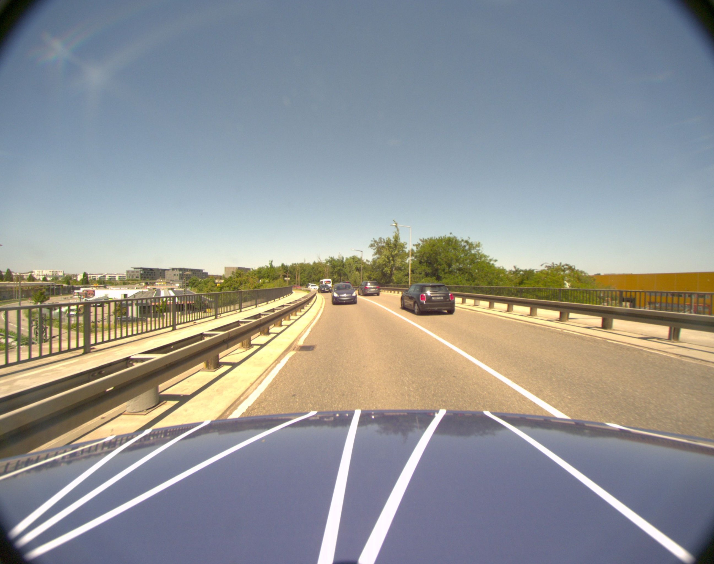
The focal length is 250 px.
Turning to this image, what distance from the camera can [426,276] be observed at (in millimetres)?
33001

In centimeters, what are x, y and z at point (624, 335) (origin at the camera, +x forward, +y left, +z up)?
(659, -699, -134)

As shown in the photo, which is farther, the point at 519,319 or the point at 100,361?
the point at 519,319

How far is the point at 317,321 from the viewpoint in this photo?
10733 millimetres

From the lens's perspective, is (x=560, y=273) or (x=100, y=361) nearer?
(x=100, y=361)

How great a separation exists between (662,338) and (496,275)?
27.6 m

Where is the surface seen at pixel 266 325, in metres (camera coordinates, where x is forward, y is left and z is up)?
(5.84, 2.15, -0.94)

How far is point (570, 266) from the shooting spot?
123 feet

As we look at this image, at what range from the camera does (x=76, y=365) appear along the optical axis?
459cm

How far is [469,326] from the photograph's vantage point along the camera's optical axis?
346 inches

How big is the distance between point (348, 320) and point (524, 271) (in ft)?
123

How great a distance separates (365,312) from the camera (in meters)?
13.4

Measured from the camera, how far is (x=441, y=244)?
32740 mm

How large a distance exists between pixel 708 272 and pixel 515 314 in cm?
11288

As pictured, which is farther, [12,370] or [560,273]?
[560,273]

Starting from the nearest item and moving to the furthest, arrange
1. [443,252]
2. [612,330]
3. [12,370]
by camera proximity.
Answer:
[12,370] < [612,330] < [443,252]

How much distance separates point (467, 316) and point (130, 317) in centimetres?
1152

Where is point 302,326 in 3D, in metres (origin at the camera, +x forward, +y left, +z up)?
(9.19, 2.04, -1.52)

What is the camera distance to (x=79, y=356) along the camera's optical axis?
4616mm

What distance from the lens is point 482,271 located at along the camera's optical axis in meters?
32.1

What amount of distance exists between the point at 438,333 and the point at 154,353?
7265 mm

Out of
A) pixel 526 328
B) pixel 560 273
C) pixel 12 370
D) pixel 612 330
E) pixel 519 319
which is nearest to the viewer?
pixel 12 370

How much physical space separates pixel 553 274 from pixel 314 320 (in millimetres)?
38534
